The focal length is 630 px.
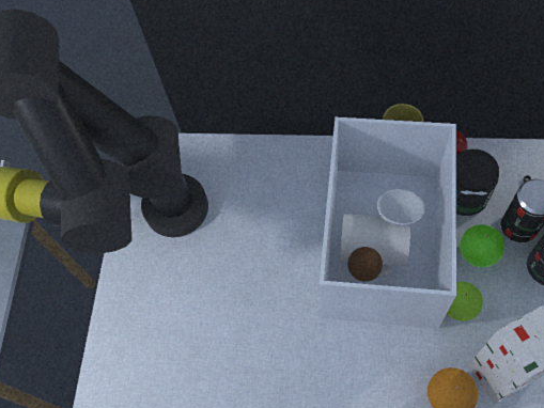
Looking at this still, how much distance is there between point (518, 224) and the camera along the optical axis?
105.3cm

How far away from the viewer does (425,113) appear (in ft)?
5.188

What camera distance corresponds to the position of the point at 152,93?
85.80 inches

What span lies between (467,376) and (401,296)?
0.552 feet

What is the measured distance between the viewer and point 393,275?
1.097 metres

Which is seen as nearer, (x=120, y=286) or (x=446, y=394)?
(x=446, y=394)

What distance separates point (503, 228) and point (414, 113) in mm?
263

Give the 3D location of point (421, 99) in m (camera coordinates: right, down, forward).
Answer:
(0.367, -0.255, 1.533)

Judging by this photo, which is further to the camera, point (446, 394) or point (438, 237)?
point (438, 237)

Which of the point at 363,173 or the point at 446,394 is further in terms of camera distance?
the point at 363,173

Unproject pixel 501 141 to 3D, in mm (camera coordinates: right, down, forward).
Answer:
(446, -121, 1205)

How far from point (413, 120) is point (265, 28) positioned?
40.1 cm

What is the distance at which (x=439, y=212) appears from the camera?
3.609ft

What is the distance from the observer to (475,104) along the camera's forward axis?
1.531 metres

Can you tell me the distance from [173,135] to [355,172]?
0.365 m

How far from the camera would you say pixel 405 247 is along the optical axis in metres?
1.017

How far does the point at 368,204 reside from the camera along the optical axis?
1165 millimetres
